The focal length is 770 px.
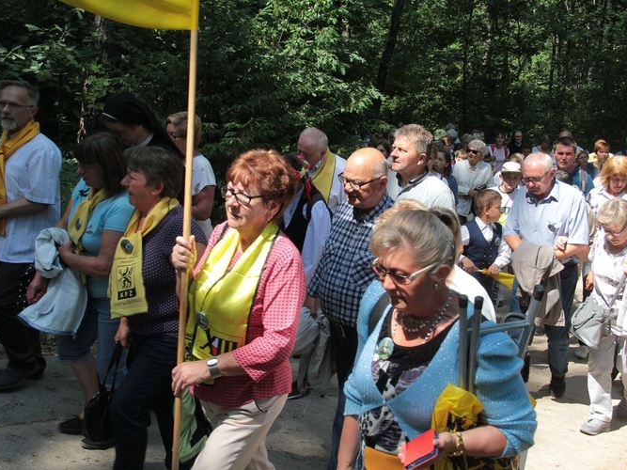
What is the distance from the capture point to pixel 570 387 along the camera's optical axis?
7358mm

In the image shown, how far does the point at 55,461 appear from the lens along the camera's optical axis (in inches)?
186

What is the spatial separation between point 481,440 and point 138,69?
842cm

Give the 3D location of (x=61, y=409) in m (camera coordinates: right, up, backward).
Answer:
(-1.79, -1.24, -5.52)

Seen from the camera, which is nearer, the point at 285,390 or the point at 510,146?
the point at 285,390

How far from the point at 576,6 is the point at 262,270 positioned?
106ft

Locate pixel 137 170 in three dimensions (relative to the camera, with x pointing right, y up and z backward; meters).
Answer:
(-0.93, 0.34, -4.10)

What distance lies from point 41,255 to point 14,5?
7.04 metres

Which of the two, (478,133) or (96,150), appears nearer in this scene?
(96,150)

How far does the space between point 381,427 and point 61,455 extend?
112 inches

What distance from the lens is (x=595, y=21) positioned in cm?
3018

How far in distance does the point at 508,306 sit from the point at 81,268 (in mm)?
6542

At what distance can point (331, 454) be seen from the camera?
15.5 feet

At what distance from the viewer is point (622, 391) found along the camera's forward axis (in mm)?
7335

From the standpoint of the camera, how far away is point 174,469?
12.0ft

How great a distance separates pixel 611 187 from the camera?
8428 millimetres

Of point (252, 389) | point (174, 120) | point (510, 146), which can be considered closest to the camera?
point (252, 389)

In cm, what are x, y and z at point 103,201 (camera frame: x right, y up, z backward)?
(-126, 20, -467)

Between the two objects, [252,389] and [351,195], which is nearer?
[252,389]

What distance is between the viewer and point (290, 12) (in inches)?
483

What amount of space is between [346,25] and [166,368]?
13.1m

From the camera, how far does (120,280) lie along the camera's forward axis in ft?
13.1

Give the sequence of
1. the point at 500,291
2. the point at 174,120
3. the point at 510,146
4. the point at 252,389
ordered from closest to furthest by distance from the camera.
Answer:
the point at 252,389 → the point at 174,120 → the point at 500,291 → the point at 510,146
